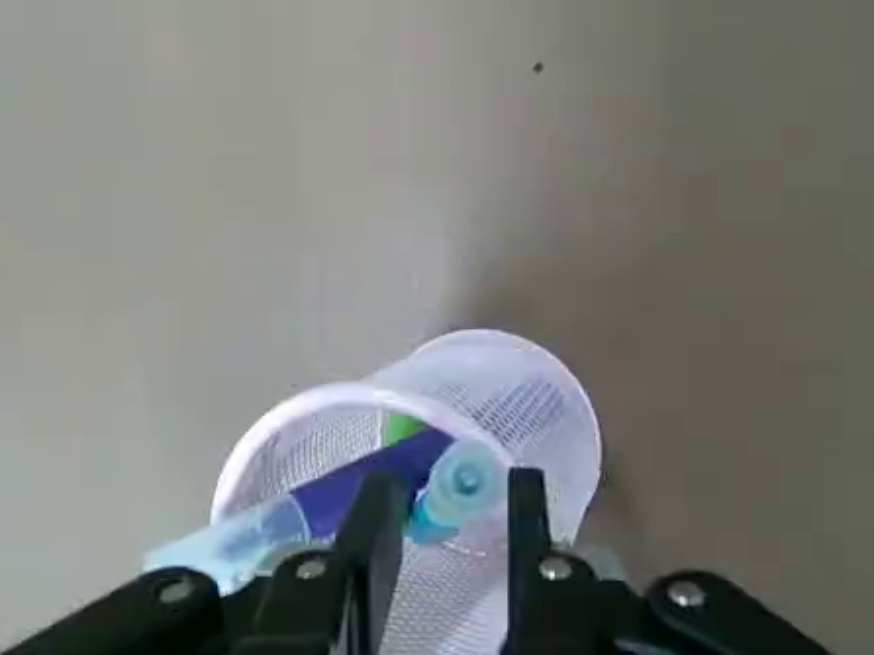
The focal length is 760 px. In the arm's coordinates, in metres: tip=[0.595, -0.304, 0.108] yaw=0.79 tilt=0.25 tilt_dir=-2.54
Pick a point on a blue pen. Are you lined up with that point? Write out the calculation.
Blue pen: at (447, 485)
Spot straight below the gripper: (477, 480)
Gap right in the image ≈ -0.007 m
Gap up in the image ≈ -0.001 m
Image right, in the arm's axes = (cos(yaw), sin(yaw)) = (cos(0.79), sin(0.79)) = (0.704, 0.710)
Image up, in the arm's axes = (-sin(yaw), cos(yaw)) = (-0.710, 0.704)
Move = gap right × image right + gap up × image up = -0.007 × (0.704, 0.710) + (-0.001) × (-0.710, 0.704) = (-0.004, -0.006) m
New position = tip + move = (0.595, -0.304) + (-0.004, -0.006) = (0.591, -0.310) m
Length of the move = √((-0.004)² + (-0.006)²) = 0.007 m
Lined up (within 0.02 m)? 0.007 < 0.02, so yes
